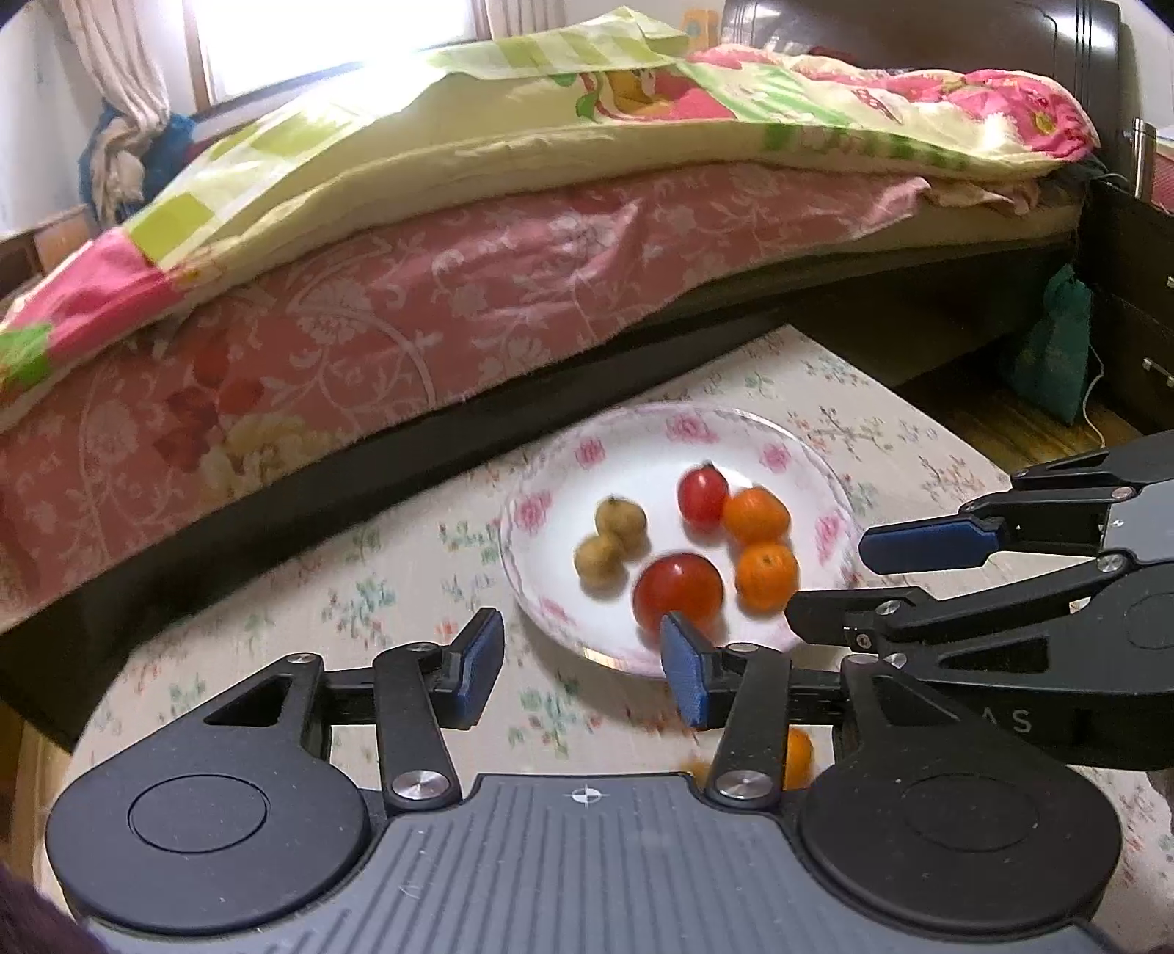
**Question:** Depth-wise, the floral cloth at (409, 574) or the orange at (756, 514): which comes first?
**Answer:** The orange

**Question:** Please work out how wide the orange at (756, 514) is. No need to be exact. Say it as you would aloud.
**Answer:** Three centimetres

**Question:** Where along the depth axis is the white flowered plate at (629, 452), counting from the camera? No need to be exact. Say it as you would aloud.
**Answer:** Thirty-four centimetres

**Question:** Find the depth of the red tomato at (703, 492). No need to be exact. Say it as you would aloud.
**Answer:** Twenty-nine centimetres

